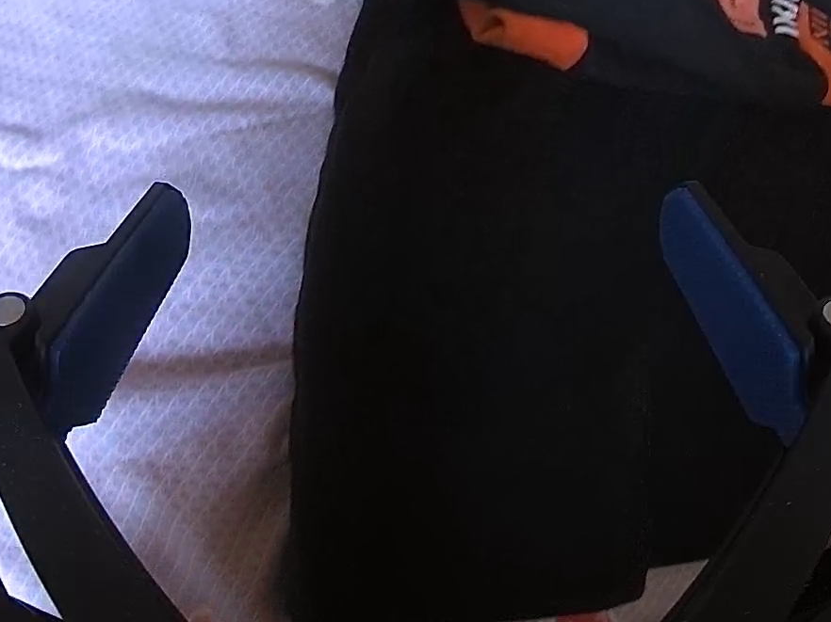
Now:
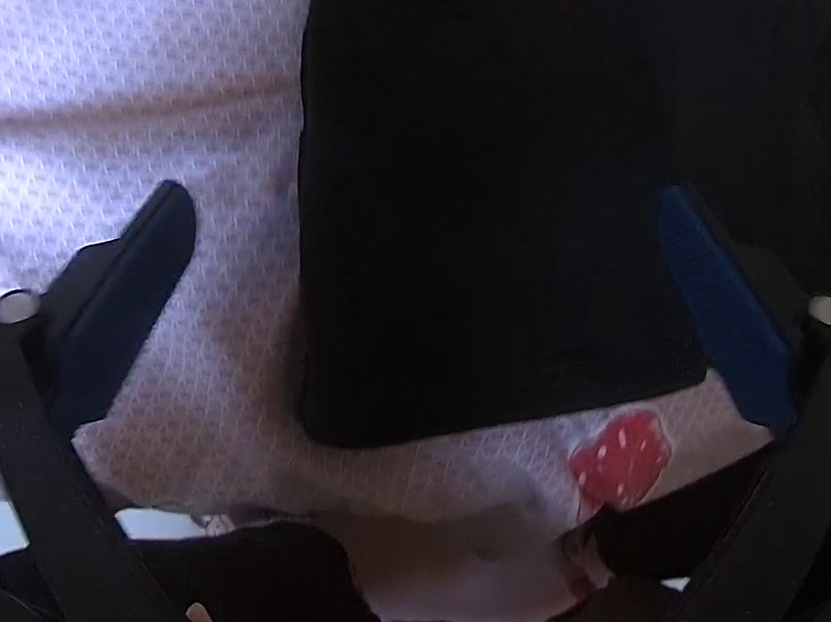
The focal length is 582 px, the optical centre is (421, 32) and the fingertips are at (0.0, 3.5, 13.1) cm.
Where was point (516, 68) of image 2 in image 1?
[495, 334]
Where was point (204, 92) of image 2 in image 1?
[204, 352]
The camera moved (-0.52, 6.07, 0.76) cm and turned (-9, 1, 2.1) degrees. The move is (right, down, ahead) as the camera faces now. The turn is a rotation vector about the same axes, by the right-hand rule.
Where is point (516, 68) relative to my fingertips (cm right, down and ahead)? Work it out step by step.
Same point in image 1: (495, 334)
Lens distortion: too large to triangulate
Estimated depth ≈ 17.8 cm
Right of the camera = (x - centre x) × depth / focal length = (516 - 421) × 17.8 / 582 = 2.9 cm
Down from the camera = (y - centre y) × depth / focal length = (68 - 32) × 17.8 / 582 = 1.1 cm
Offset = (right, down, depth) - fingertips = (2.9, 1.1, 17.8) - (0.0, 3.5, 13.1) = (2.9, -2.4, 4.7) cm
Between the fingers? no
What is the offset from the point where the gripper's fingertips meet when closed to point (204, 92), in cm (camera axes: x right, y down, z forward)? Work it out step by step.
Same point in image 1: (204, 352)
Lens distortion: too large to triangulate
Estimated depth ≈ 15.6 cm
Right of the camera ≈ -6.1 cm
Down from the camera ≈ 1.7 cm
Offset = (right, down, depth) - fingertips = (-6.1, 1.7, 15.6) - (0.0, 3.5, 13.1) = (-6.1, -1.8, 2.5) cm
Between the fingers? no
